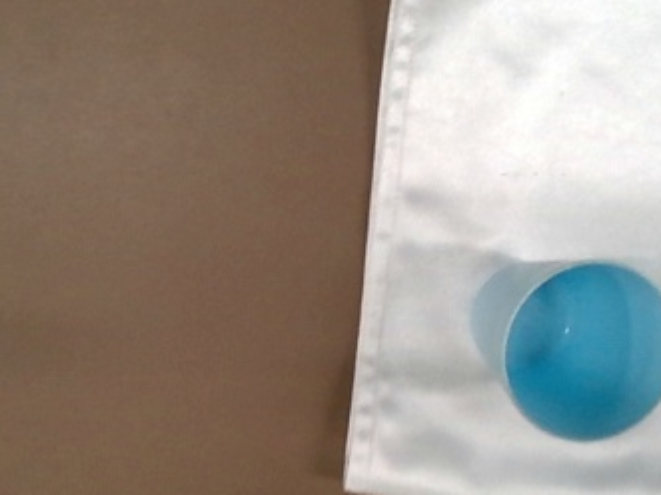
At what distance from the camera does the cup at (582, 348) appear?
=> It's 382 mm away.
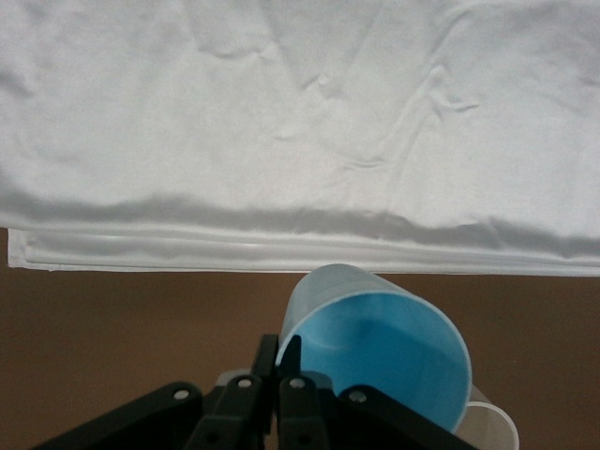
At what distance from the camera does the cloth at (300, 123) appear?
=> It's 388 mm away.
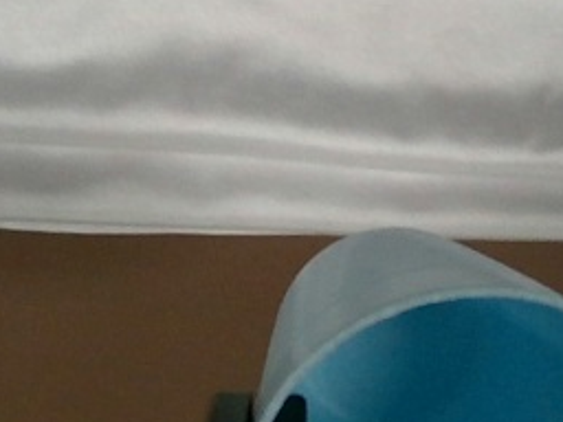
At what distance from the camera does the surface at (95, 181) appear?
=> It's 355 mm away.
